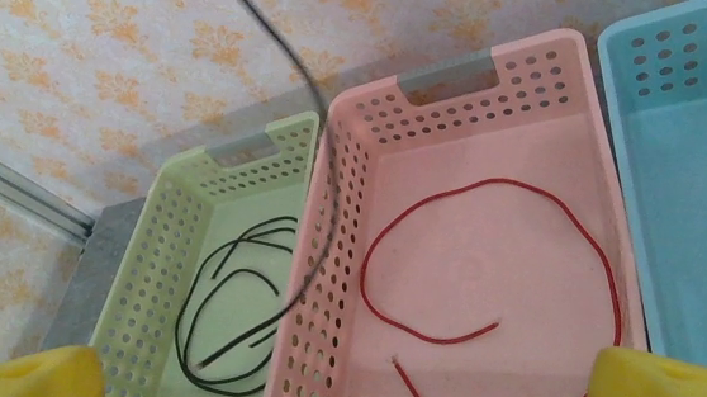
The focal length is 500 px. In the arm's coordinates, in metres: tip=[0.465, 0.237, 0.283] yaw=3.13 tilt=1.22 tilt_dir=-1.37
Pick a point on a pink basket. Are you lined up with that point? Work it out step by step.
Pink basket: at (466, 99)
Where the gripper would land, going straight down: below the image
Error right in the image ≈ 0.000 m
Error up in the image ≈ 0.290 m
Image right, in the arm's axes = (cos(yaw), sin(yaw)) = (cos(3.13), sin(3.13)) = (-1.000, 0.012)
Image up, in the arm's axes = (-sin(yaw), cos(yaw)) = (-0.012, -1.000)
Move = error right × image right + error up × image up = 0.000 × (-1.000, 0.012) + 0.290 × (-0.012, -1.000) = (-0.003, -0.290) m
New position = tip + move = (0.465, 0.237) + (-0.003, -0.290) = (0.462, -0.053) m
Length of the move = √((-0.003)² + (-0.290)²) = 0.290 m
Lined up (within 0.02 m)? 0.290 ≥ 0.02, so no
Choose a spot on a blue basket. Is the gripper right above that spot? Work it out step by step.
Blue basket: at (656, 61)
Where the gripper would land, going straight down: below the image
Error right in the image ≈ 0.132 m
Error up in the image ≈ 0.253 m
Image right, in the arm's axes = (cos(yaw), sin(yaw)) = (cos(3.13), sin(3.13)) = (-1.000, 0.012)
Image up, in the arm's axes = (-sin(yaw), cos(yaw)) = (-0.012, -1.000)
Move = error right × image right + error up × image up = 0.132 × (-1.000, 0.012) + 0.253 × (-0.012, -1.000) = (-0.135, -0.251) m
New position = tip + move = (0.465, 0.237) + (-0.135, -0.251) = (0.330, -0.014) m
Length of the move = √((-0.135)² + (-0.251)²) = 0.285 m
Lined up (within 0.02 m)? 0.285 ≥ 0.02, so no
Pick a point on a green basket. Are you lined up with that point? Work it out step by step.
Green basket: at (143, 303)
Where the gripper would land, going straight down: below the image
Error right in the image ≈ -0.342 m
Error up in the image ≈ 0.190 m
Image right, in the arm's axes = (cos(yaw), sin(yaw)) = (cos(3.13), sin(3.13)) = (-1.000, 0.012)
Image up, in the arm's axes = (-sin(yaw), cos(yaw)) = (-0.012, -1.000)
Move = error right × image right + error up × image up = -0.342 × (-1.000, 0.012) + 0.190 × (-0.012, -1.000) = (0.340, -0.194) m
New position = tip + move = (0.465, 0.237) + (0.340, -0.194) = (0.805, 0.043) m
Length of the move = √(0.340² + (-0.194)²) = 0.391 m
Lined up (within 0.02 m)? 0.391 ≥ 0.02, so no
